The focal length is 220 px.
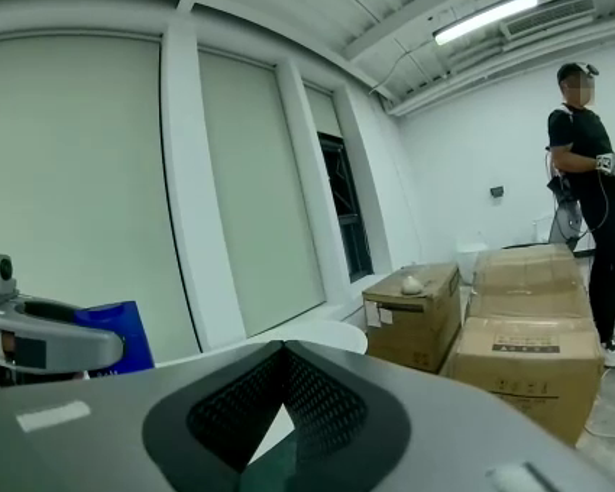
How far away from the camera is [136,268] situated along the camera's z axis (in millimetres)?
899

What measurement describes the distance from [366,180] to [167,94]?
75.93 inches

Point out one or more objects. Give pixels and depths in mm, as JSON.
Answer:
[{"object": "bottle", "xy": [132, 336], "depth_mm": 130}]

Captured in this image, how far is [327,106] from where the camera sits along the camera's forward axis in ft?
7.361

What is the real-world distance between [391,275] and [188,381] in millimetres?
1786

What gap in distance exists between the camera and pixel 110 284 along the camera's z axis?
0.806 m

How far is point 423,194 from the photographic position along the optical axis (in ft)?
10.219

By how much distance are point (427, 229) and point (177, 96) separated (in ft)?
11.083

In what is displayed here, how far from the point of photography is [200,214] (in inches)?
39.10

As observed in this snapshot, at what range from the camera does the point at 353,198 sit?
235.6 cm

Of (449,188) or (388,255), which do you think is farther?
(449,188)

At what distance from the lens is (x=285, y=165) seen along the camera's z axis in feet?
5.375

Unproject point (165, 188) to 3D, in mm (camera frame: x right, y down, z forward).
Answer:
(-774, -314, 1036)

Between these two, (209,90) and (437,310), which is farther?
(209,90)

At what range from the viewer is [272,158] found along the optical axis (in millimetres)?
1562

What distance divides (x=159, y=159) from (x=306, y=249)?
1156 millimetres

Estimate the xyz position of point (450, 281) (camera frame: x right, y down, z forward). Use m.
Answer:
(0.964, 0.239, 1.350)

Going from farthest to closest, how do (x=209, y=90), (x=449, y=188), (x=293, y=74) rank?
(x=449, y=188) → (x=293, y=74) → (x=209, y=90)
